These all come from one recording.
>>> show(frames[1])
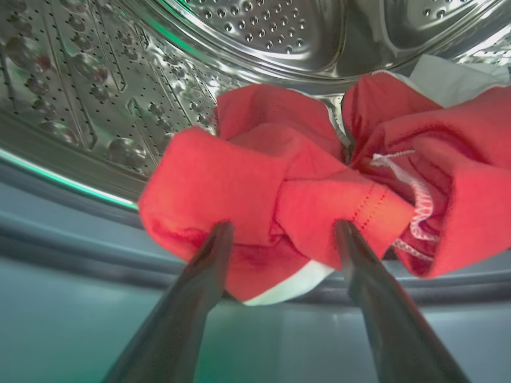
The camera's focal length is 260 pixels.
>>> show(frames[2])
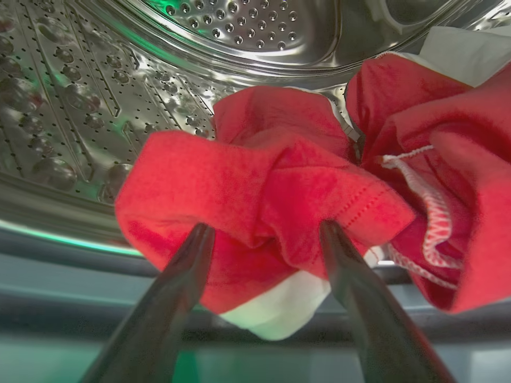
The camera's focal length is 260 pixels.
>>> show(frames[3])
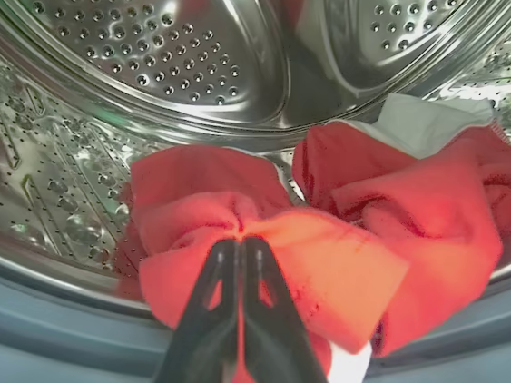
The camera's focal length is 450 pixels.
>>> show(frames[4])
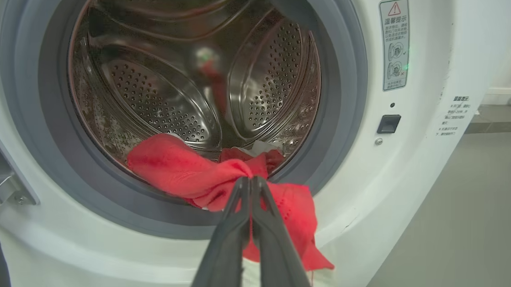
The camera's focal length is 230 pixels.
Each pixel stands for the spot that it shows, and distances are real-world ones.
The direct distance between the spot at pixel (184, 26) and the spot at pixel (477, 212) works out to 104.9 centimeters.
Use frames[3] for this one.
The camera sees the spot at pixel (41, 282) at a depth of 17.5 centimeters.
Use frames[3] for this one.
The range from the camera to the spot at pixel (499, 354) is 17.3 centimeters.
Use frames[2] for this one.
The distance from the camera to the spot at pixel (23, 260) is 10.0 centimeters.
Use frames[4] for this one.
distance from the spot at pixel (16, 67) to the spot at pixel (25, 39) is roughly 2.4 centimeters
